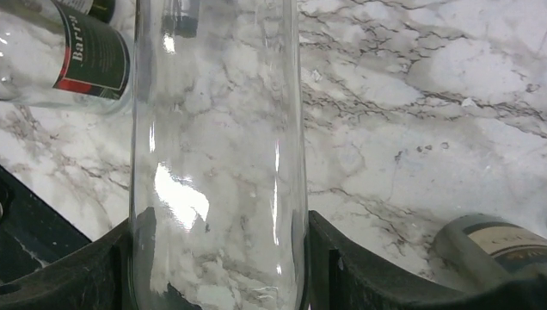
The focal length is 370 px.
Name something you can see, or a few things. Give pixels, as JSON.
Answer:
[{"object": "bottle", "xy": [217, 133]}]

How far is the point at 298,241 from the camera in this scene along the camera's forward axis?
0.12m

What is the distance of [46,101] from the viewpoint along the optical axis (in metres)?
0.30

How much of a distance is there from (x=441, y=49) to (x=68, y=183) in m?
0.41

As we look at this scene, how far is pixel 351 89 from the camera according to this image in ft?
1.09

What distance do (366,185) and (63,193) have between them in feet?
1.12

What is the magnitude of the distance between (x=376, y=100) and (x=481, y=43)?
0.09 m

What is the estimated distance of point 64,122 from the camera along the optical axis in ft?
1.38

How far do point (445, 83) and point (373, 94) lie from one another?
55 mm

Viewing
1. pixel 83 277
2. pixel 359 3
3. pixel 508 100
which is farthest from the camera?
pixel 359 3

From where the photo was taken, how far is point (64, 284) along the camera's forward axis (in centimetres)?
7.1

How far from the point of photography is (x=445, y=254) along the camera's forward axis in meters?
0.31

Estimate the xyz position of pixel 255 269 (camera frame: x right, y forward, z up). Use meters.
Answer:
(-0.005, 0.111, -0.034)

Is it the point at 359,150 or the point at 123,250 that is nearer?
the point at 123,250

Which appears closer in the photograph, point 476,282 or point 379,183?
point 476,282

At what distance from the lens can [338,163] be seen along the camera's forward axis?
334 mm

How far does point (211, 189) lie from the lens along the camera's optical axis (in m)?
0.11

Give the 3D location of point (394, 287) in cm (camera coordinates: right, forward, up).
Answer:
(2.3, 7.2, -2.5)
